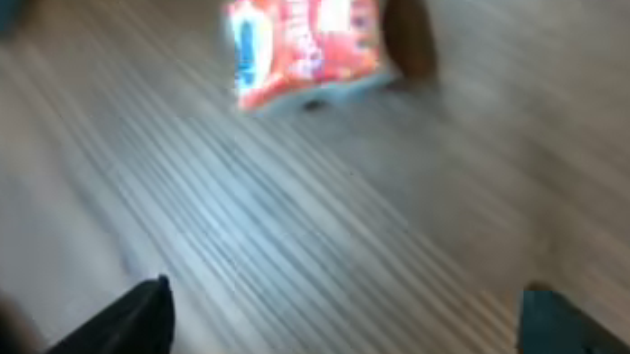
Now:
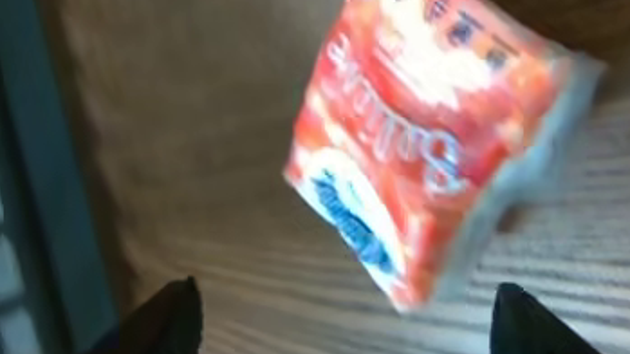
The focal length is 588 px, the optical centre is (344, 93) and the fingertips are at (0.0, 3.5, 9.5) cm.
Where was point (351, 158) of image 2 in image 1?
[272, 27]
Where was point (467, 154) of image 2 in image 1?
[321, 67]
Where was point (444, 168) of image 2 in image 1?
[309, 65]
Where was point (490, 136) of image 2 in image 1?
[335, 68]
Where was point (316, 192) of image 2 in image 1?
[241, 26]
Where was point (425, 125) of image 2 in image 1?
[316, 43]
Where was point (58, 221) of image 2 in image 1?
out of view
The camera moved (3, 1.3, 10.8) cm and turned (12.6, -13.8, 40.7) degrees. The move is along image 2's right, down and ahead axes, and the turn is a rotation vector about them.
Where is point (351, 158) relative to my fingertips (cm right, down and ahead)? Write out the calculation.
In image 1: (272, 27)
Lens distortion: small
With the camera's turn undone = (272, 27) rotated by (-12.6, 13.8, -40.7) degrees = (422, 161)
Disparity in x = 422 - 351 = 71 px
Pixels from centre = 422 - 344 = 78 px
Depth = (focal length * move right - pixels from centre * move ahead) / disparity = (588 * 3 - 78 * 10.8) / 71 = (1764 - 842.4) / 71 = 921.6 / 71 = 13.0 cm
Right of the camera = (x - centre x) * depth / focal length = (351 - 344) * 13.0 / 588 = 0.2 cm
Down from the camera = (y - centre y) * depth / focal length = (158 - 93) * 13.0 / 588 = 1.4 cm
From the fingertips = (right, down, depth) - fingertips = (0.2, 1.4, 13.0) - (0.0, 3.5, 9.5) = (0.2, -2.1, 3.5) cm
Between the fingers? no
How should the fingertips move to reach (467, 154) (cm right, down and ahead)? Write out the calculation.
In image 1: (321, 67)
Lens distortion: small, but the shift is too small to rely on once the turn is undone
Depth ≈ 10.8 cm
Right of the camera = (x - centre x) * depth / focal length = (467 - 344) * 10.8 / 588 = 2.3 cm
Down from the camera = (y - centre y) * depth / focal length = (154 - 93) * 10.8 / 588 = 1.1 cm
From the fingertips = (right, down, depth) - fingertips = (2.3, 1.1, 10.8) - (0.0, 3.5, 9.5) = (2.3, -2.4, 1.3) cm
Between the fingers? no
